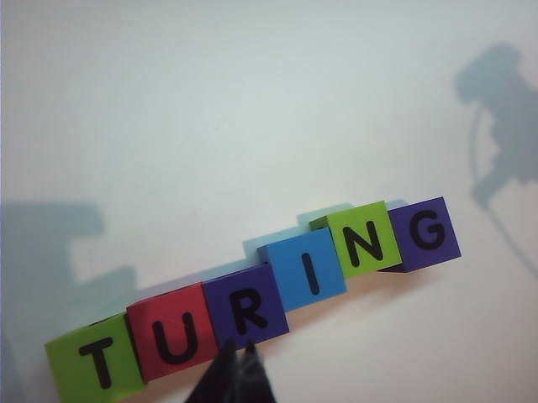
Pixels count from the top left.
> From this photo, how wide is the purple block at <244, 301>? A rough figure will do.
50 mm
> In this image, is the red block at <171, 322> narrower than 70 mm? Answer yes or no.
yes
